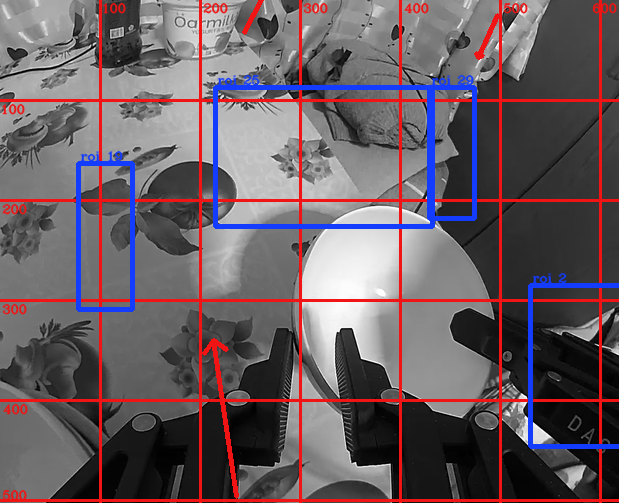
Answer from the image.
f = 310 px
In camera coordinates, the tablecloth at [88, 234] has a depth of 176 mm.
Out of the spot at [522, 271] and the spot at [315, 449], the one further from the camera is the spot at [522, 271].
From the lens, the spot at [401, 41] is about 619 mm away.
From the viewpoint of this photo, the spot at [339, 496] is 140 mm away.
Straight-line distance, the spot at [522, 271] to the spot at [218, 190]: 857 mm.
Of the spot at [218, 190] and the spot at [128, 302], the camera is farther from the spot at [218, 190].
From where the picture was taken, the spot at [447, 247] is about 164 mm away.
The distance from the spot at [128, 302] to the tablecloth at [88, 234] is 63 mm.
